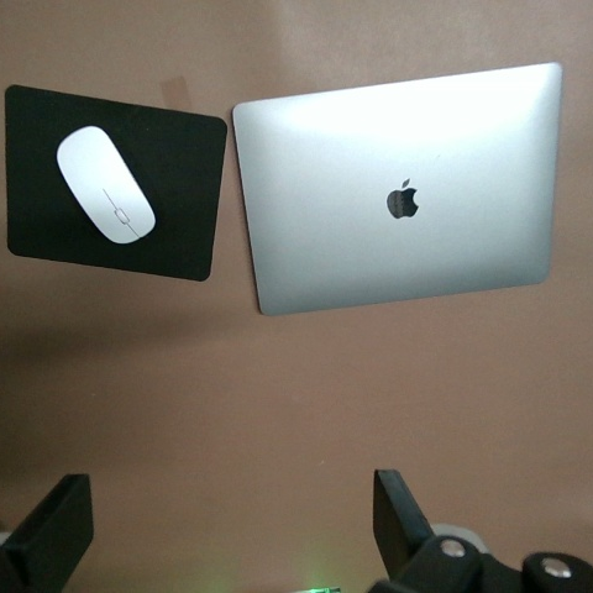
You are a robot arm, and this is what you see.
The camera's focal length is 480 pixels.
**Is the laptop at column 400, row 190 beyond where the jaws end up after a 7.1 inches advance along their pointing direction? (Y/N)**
Y

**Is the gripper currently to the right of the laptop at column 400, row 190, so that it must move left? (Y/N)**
N

